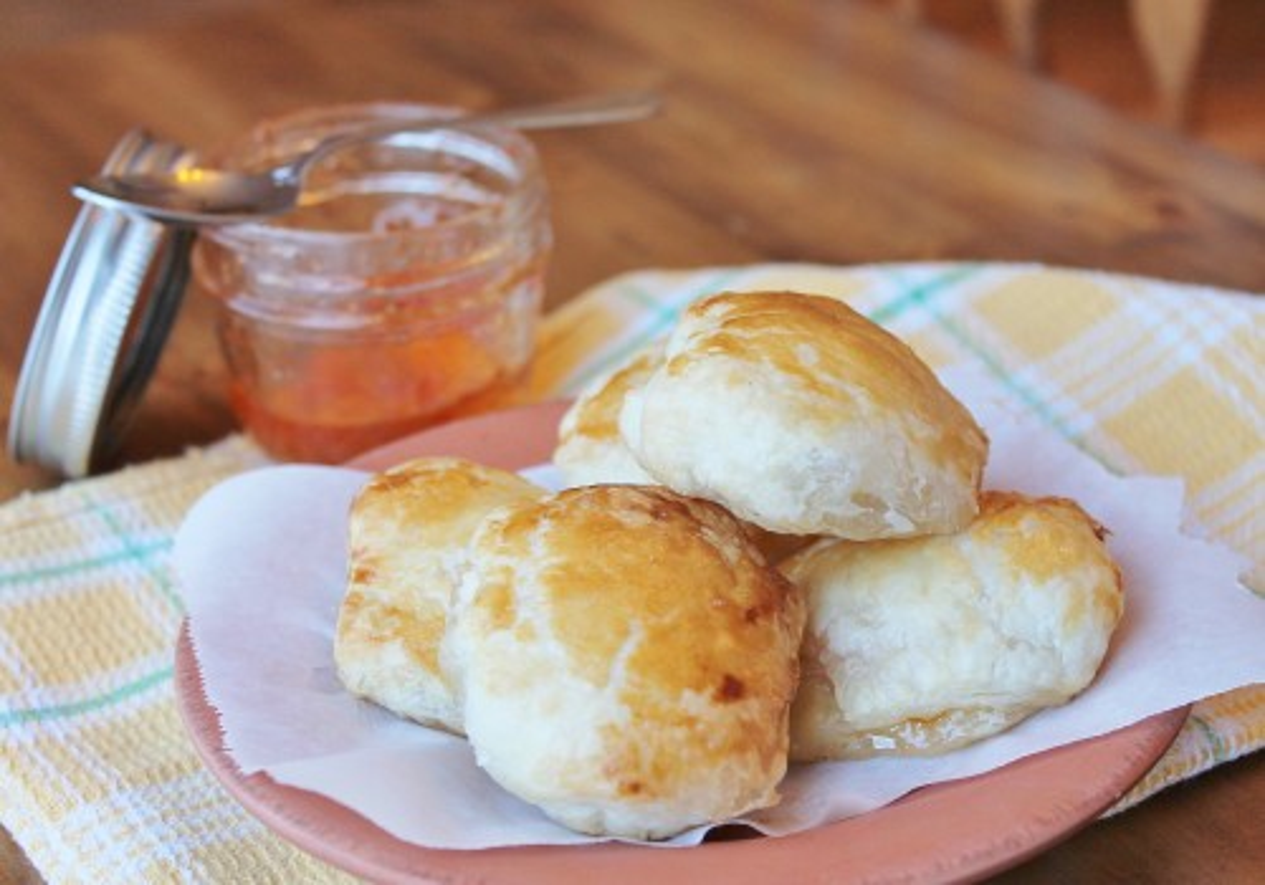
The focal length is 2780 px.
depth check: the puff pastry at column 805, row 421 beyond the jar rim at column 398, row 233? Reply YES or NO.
NO
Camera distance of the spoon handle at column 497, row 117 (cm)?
It's roughly 59.2 cm from the lens.
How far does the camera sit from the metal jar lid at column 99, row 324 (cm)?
Depth: 55.2 cm.
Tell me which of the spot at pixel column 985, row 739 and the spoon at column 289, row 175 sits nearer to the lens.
Looks like the spot at pixel column 985, row 739.
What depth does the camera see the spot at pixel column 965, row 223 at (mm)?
It's roughly 655 mm from the lens.
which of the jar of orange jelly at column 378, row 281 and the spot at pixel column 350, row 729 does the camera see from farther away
The jar of orange jelly at column 378, row 281.
